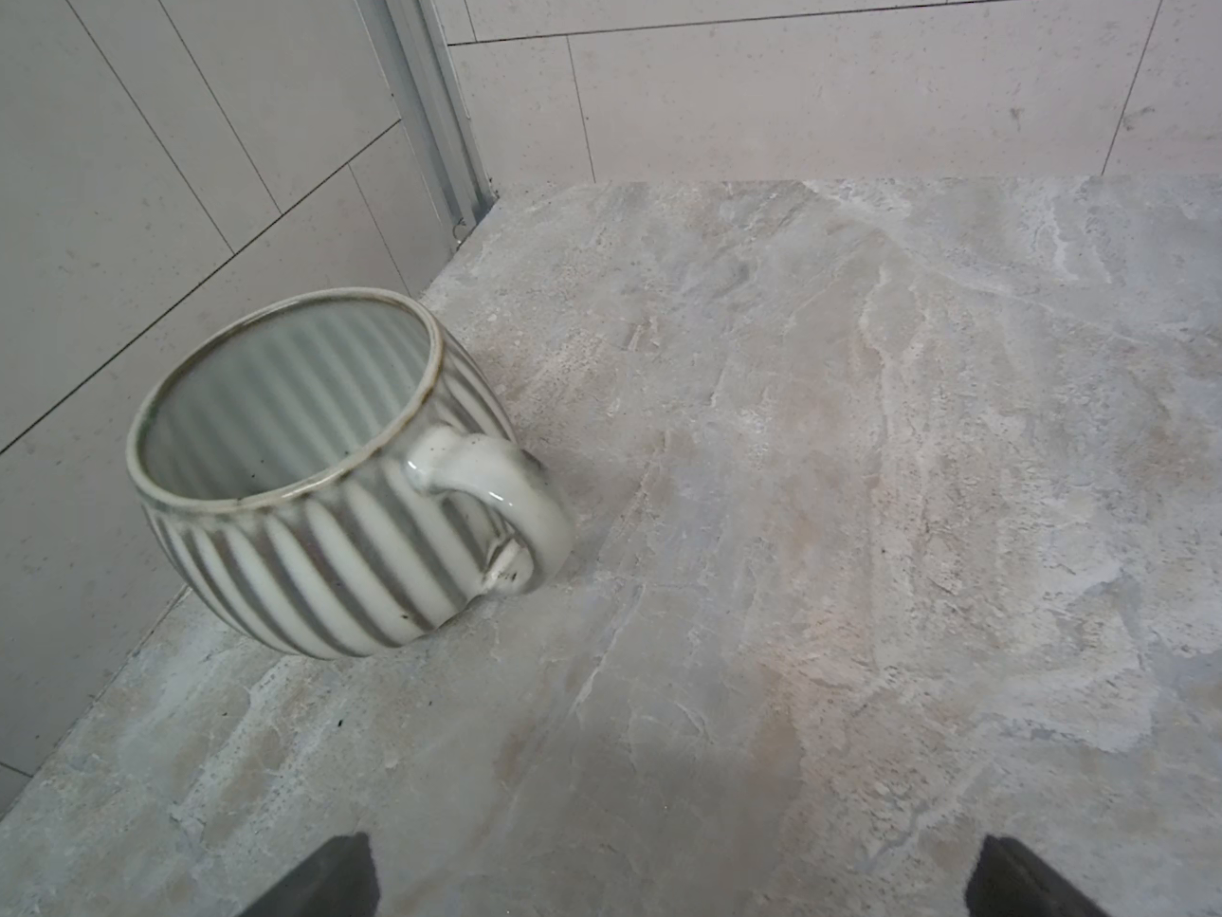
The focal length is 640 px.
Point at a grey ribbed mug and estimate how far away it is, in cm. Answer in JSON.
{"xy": [352, 501], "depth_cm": 15.7}
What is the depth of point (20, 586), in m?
0.244
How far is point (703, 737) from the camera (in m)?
0.180
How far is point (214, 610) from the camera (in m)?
0.176
